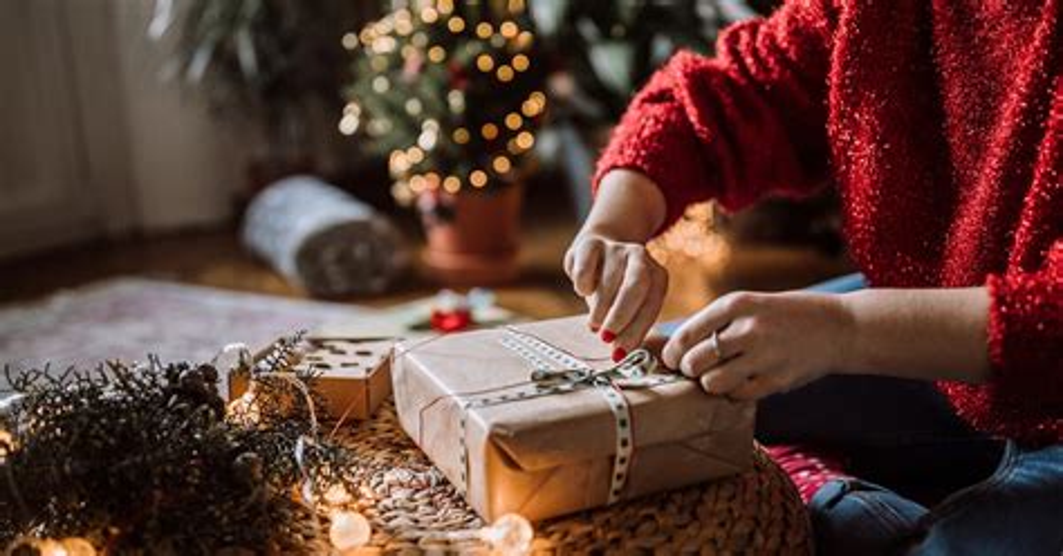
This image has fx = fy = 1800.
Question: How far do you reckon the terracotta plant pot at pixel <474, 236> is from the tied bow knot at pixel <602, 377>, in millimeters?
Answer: 1782 mm

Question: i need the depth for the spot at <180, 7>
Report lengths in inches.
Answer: 137 in

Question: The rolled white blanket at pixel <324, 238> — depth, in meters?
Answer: 3.05 m

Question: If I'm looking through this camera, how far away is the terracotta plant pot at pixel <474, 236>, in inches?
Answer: 125 in

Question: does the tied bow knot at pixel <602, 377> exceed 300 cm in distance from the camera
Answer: no

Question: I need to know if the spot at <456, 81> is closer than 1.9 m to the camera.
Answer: no

